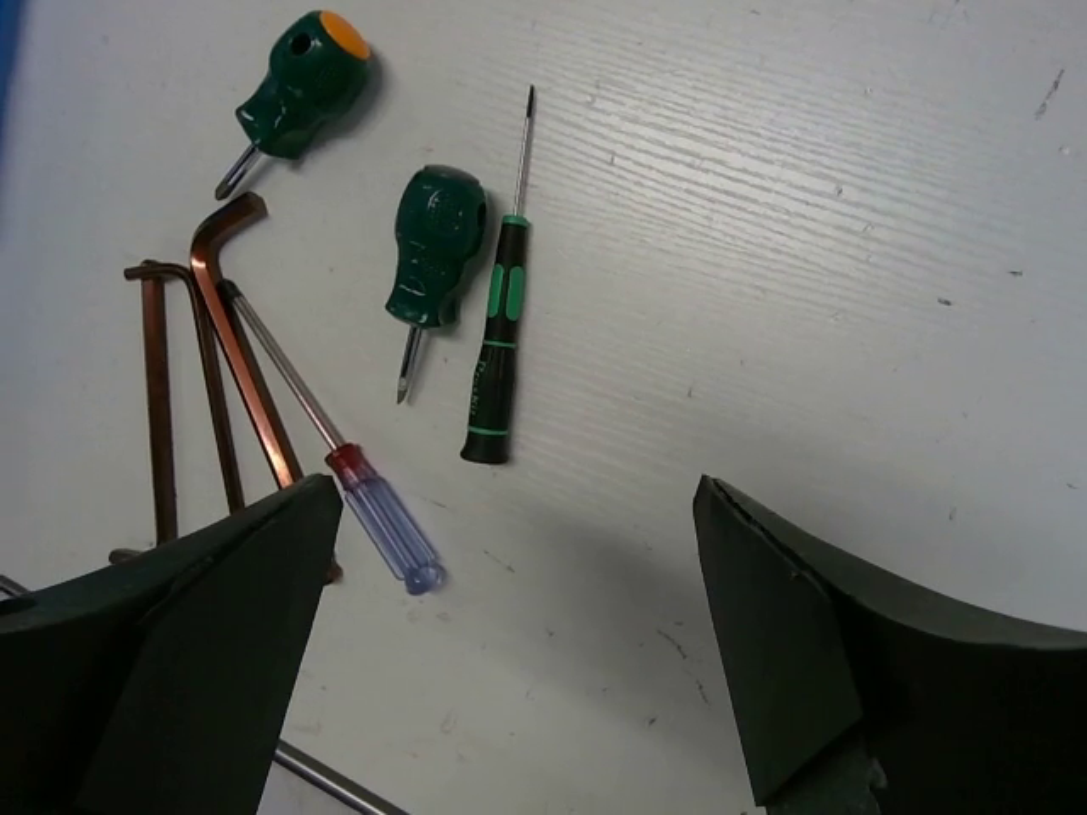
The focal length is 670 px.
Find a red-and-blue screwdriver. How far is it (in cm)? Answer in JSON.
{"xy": [377, 510], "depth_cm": 28.9}
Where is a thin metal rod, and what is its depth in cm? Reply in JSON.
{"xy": [323, 778], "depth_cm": 33.3}
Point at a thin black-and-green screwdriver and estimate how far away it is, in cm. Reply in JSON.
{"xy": [496, 340], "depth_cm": 26.1}
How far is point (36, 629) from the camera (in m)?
0.065
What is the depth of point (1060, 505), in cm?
22.0
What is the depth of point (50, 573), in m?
0.376
